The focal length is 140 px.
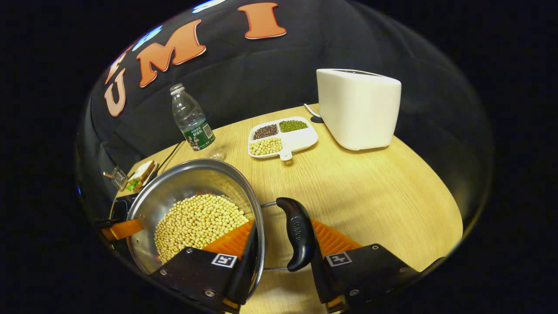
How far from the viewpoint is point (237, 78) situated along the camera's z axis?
17.03 inches

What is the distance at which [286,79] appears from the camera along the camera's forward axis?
0.464 m

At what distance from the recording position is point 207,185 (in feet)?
0.664

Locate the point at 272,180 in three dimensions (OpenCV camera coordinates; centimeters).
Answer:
(-1.0, 4.4, 22.5)

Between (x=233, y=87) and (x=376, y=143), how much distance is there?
1.659 ft

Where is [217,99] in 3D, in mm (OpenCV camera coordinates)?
(-241, -257, 473)

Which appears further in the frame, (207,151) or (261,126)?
(261,126)

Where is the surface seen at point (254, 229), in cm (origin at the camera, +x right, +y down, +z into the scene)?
(-2.2, 7.3, 10.8)

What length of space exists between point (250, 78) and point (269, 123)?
0.257 metres

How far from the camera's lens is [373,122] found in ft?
0.585

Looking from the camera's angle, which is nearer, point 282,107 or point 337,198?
point 337,198

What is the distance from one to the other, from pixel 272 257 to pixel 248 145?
249 mm

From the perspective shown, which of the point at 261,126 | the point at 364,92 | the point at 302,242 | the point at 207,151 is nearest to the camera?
the point at 302,242

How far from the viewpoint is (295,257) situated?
3.08 inches

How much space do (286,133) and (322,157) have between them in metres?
0.104

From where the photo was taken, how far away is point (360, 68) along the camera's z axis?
43.1 centimetres

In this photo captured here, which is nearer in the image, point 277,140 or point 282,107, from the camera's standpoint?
point 277,140

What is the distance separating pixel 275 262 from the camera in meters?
0.118

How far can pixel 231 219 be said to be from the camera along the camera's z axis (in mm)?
166

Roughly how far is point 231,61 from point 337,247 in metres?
0.606

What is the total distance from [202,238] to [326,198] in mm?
188

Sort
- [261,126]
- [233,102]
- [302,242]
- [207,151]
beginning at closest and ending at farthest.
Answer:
[302,242] → [207,151] → [261,126] → [233,102]

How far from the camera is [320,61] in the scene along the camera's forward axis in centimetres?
41.9
